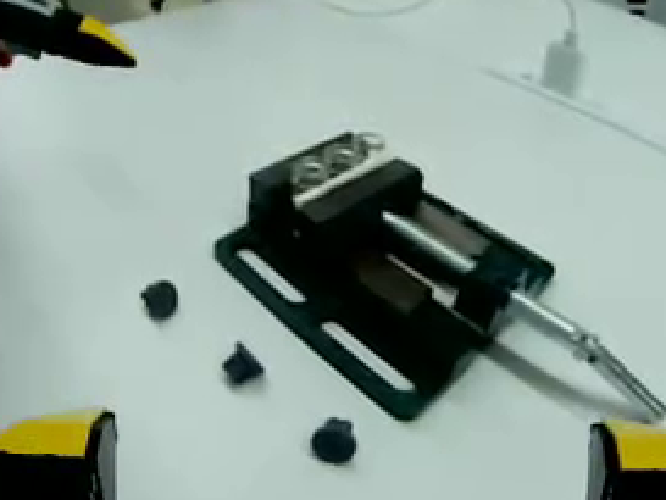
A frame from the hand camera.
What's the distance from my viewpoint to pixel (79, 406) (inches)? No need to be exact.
Around 8 inches.
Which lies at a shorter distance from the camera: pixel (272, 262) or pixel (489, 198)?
Pixel (272, 262).
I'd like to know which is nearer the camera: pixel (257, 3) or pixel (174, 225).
Pixel (174, 225).
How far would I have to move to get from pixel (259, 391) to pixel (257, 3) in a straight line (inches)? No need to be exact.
Around 26 inches.
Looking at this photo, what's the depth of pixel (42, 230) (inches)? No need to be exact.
Around 12 inches.
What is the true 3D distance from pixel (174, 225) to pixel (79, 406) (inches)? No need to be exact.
Around 5 inches.
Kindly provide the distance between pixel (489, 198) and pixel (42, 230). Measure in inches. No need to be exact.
Around 12 inches.
